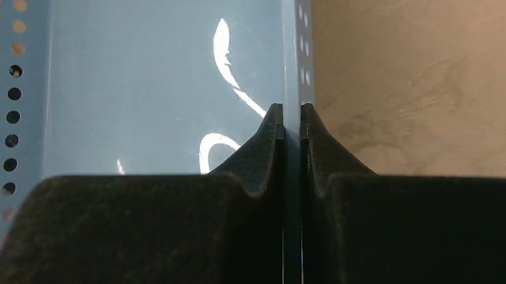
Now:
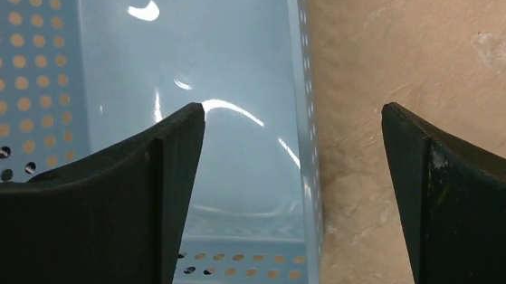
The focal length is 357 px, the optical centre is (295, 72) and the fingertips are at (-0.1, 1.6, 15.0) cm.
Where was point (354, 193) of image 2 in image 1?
[379, 165]
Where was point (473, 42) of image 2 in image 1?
out of view
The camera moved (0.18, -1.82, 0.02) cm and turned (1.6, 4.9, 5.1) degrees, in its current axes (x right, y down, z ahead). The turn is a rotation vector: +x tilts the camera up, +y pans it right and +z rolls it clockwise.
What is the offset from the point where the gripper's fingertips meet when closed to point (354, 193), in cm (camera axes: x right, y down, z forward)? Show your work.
Same point in image 1: (379, 165)
Lens distortion: small
With the camera's turn undone = (379, 165) rotated by (-1.6, -4.9, -5.1) degrees = (356, 168)
Disparity in y = 168 − 193 = -25 px
Pixels from centre = 168 − 72 = 96 px
Depth = (focal length × move down − pixels from centre × move ahead) / disparity = (357 × (-1.82) − 96 × 0.02) / (-25) = (-649.74 − 1.92) / (-25) = -651.66 / (-25) = 26.1 cm
Right of the camera = (x − centre x) × depth / focal length = (354 − 295) × 26.1 / 357 = 4.3 cm
Down from the camera = (y − centre y) × depth / focal length = (193 − 72) × 26.1 / 357 = 8.8 cm
Offset = (right, down, depth) − fingertips = (4.3, 8.8, 26.1) − (-0.1, 1.6, 15.0) = (4.4, 7.2, 11.1) cm
Between the fingers? no
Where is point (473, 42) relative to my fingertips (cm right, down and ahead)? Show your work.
Same point in image 1: out of view, so can't triangulate
Depth ≈ 23.1 cm
Right of the camera ≈ 11.7 cm
Down from the camera ≈ -1.9 cm
Offset = (right, down, depth) − fingertips = (11.7, -1.9, 23.1) − (-0.1, 1.6, 15.0) = (11.8, -3.5, 8.1) cm
Between the fingers? no
